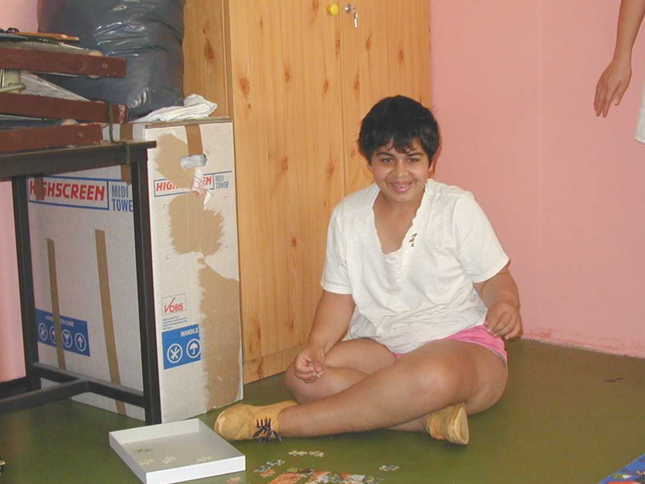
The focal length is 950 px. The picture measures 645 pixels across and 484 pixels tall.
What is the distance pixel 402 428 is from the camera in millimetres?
2345

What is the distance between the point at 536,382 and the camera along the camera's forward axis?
274 centimetres

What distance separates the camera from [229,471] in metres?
2.12

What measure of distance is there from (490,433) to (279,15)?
132 cm

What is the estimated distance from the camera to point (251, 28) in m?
2.69

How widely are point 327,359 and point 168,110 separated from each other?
0.78 meters

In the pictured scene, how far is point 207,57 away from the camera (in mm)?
2706

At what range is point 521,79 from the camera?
312 cm

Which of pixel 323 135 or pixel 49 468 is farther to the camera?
pixel 323 135

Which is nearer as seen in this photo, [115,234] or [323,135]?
[115,234]

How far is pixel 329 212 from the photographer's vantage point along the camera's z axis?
301 cm

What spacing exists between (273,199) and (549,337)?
105 centimetres

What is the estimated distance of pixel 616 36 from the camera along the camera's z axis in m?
2.82

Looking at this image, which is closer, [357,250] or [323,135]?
[357,250]

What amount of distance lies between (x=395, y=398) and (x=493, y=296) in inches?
14.6

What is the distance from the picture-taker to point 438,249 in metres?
2.42

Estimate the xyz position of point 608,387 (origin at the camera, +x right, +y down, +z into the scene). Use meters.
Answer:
(0.79, 0.40, 2.66)

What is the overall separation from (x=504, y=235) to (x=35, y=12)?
166 centimetres

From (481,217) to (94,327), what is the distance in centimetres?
111

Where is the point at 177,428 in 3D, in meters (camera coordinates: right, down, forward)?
(-0.36, 0.46, 2.34)

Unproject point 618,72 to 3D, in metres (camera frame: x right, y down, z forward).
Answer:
(0.81, -0.46, 2.66)
